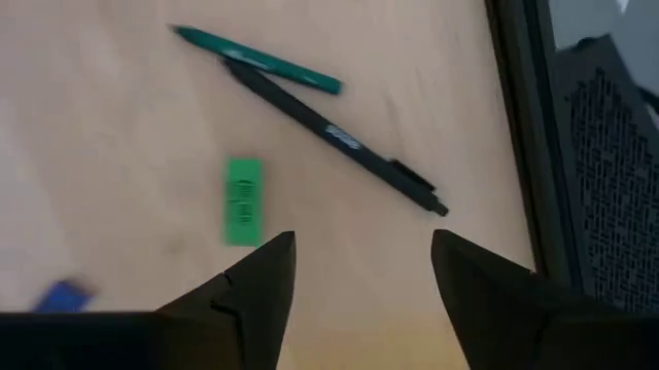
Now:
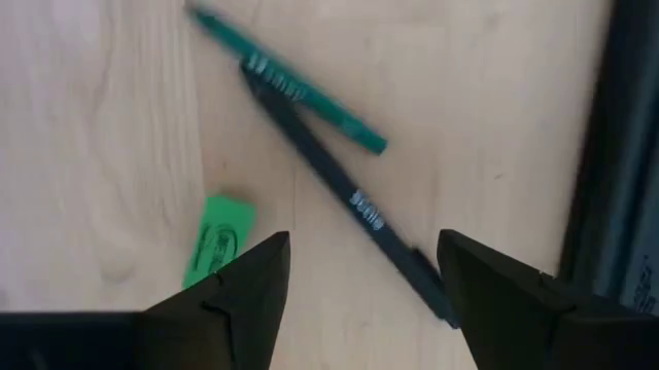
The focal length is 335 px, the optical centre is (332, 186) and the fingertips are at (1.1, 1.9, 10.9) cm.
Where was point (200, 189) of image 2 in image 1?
[217, 159]
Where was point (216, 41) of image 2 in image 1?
[198, 48]
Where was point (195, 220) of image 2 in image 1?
[219, 181]
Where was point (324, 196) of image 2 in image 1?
[307, 136]
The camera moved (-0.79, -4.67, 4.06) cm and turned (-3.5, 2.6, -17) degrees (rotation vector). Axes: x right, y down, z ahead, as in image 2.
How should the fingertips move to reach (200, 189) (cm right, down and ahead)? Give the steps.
Same point in image 1: (217, 159)
Lens distortion: small
Without the rotation = (217, 159) rotated by (3.5, -2.6, 17) degrees = (215, 102)
Parallax in y = 102 − 189 = -87 px
Pixels from centre = 102 − 186 = -84 px
Depth = (focal length × move down − pixels from centre × move ahead) / parallax = (335 × (-4.67) − (-84) × 4.06) / (-87) = (-1564.45 − (-341.04)) / (-87) = -1223.41 / (-87) = 14.1 cm
Right of the camera = (x − centre x) × depth / focal length = (200 − 332) × 14.1 / 335 = -5.6 cm
Down from the camera = (y − centre y) × depth / focal length = (189 − 186) × 14.1 / 335 = 0.1 cm
From the fingertips = (right, down, depth) − fingertips = (-5.6, 0.1, 14.1) − (1.1, 1.9, 10.9) = (-6.7, -1.8, 3.2) cm
If I closed now, would that point be between the fingertips? no
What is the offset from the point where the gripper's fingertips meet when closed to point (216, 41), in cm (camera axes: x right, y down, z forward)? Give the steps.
Same point in image 1: (198, 48)
Lens distortion: small
Without the rotation = (198, 48) rotated by (3.5, -2.6, 17) degrees = (228, -16)
Parallax in y = -16 − 41 = -57 px
Pixels from centre = -16 − 186 = -202 px
Depth = (focal length × move down − pixels from centre × move ahead) / parallax = (335 × (-4.67) − (-202) × 4.06) / (-57) = (-1564.45 − (-820.12)) / (-57) = -744.33 / (-57) = 13.1 cm
Right of the camera = (x − centre x) × depth / focal length = (216 − 332) × 13.1 / 335 = -4.5 cm
Down from the camera = (y − centre y) × depth / focal length = (41 − 186) × 13.1 / 335 = -5.7 cm
From the fingertips = (right, down, depth) − fingertips = (-4.5, -5.7, 13.1) − (1.1, 1.9, 10.9) = (-5.6, -7.6, 2.2) cm
If I closed now, would that point be between the fingertips? no
